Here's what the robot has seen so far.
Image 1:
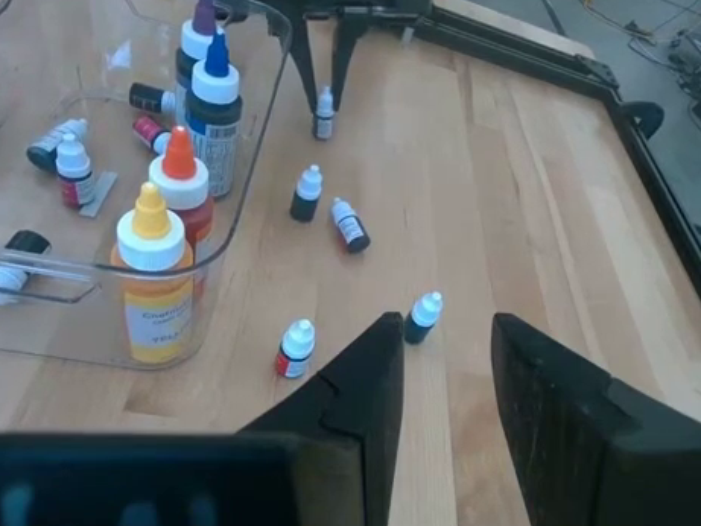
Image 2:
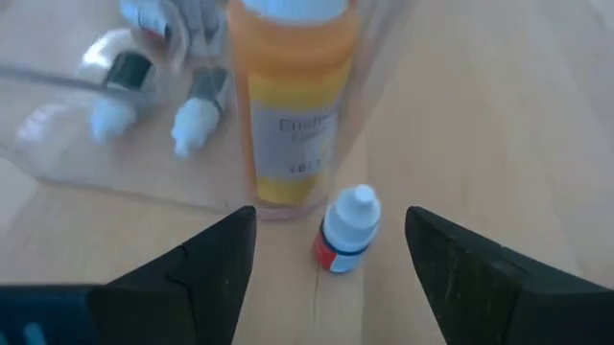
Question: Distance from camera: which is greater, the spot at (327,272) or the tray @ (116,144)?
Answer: The tray @ (116,144).

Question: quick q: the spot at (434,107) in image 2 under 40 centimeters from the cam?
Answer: Yep.

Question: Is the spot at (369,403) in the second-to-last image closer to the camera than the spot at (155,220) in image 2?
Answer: Yep.

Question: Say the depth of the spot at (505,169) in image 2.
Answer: ~16.0 centimeters.

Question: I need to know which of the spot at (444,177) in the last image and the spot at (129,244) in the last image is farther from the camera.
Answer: The spot at (444,177) in the last image.

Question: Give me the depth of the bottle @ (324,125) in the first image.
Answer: ~44.2 centimeters.

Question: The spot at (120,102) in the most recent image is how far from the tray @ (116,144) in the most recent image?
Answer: ~2.0 centimeters.

